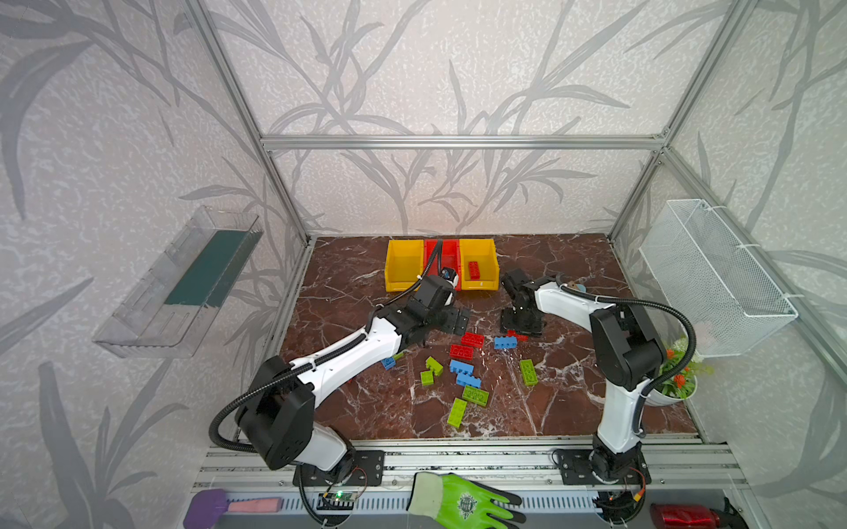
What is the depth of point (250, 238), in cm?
74.3
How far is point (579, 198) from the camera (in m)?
1.150
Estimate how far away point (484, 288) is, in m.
1.057
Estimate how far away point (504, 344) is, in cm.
93.6
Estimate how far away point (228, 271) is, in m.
0.658
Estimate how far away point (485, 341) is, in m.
0.957
